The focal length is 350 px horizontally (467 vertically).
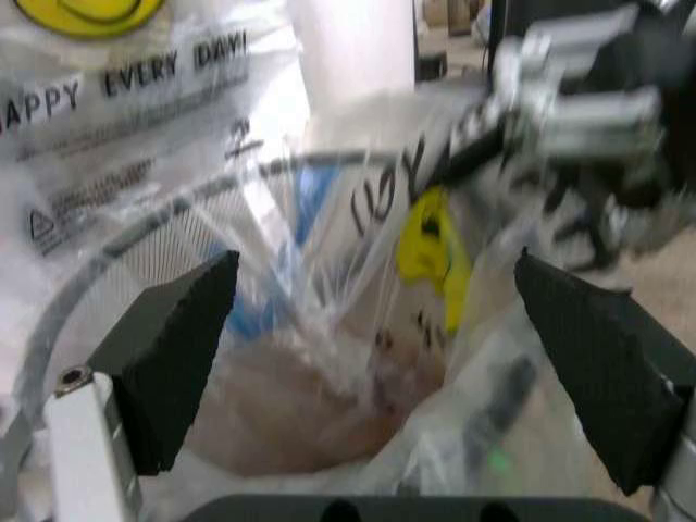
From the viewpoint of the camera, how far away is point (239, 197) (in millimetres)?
270

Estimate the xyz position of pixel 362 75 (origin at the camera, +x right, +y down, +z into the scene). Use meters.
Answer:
(0.027, -0.224, 0.563)

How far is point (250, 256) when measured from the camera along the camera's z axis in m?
0.28

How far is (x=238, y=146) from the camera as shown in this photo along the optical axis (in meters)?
0.37

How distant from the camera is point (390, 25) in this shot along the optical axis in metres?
0.59

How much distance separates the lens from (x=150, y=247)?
0.764 ft

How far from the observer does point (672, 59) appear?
165mm

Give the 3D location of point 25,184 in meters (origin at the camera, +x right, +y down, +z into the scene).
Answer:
(-0.249, -0.046, 0.274)

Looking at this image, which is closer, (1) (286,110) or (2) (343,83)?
(1) (286,110)

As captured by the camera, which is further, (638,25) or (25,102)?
(25,102)

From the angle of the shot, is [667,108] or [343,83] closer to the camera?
[667,108]

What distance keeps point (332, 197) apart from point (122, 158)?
192 millimetres

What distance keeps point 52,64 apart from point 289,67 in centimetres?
20.1

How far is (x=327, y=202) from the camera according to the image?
28.2 centimetres

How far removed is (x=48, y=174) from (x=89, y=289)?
0.475 feet

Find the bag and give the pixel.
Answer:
(326, 327)

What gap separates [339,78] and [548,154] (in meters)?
0.40

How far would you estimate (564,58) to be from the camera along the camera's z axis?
0.19 m
